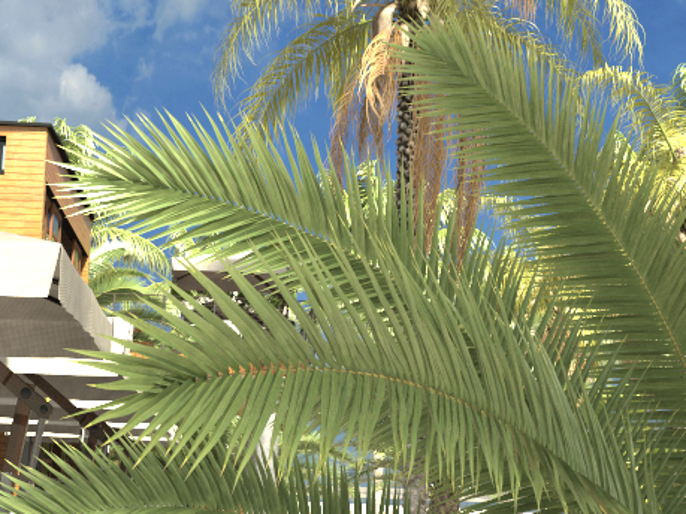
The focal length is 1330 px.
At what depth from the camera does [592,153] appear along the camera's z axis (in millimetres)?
4119

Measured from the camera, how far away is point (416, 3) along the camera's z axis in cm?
2028

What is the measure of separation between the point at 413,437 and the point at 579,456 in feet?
2.13

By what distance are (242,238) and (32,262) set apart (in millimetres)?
1816

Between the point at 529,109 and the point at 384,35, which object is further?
the point at 384,35

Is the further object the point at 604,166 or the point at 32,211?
the point at 32,211

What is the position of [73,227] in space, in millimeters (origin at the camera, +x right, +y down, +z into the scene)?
(-5484, -594, 26797)

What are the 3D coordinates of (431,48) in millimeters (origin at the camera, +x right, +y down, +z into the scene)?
(294, -701, 4570)

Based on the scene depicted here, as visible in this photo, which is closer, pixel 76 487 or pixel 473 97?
pixel 76 487

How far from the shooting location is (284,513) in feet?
12.5

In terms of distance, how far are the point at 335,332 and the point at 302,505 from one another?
67.3 inches

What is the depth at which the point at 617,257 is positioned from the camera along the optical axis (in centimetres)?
407

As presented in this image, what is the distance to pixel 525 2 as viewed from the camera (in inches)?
706

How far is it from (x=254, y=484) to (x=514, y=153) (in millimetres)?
1349

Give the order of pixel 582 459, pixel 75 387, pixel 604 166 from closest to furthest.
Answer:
1. pixel 582 459
2. pixel 604 166
3. pixel 75 387

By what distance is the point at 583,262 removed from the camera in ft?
13.4

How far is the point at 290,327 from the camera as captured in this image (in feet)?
7.10

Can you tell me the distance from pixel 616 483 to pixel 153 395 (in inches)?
51.0

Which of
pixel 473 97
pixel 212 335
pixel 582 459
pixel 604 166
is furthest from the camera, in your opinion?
pixel 473 97

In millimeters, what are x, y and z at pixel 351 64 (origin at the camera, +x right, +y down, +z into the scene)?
(125, -3021, 21255)

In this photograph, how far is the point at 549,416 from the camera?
2.65 metres

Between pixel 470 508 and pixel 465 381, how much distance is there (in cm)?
189

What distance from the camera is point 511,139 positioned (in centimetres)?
433
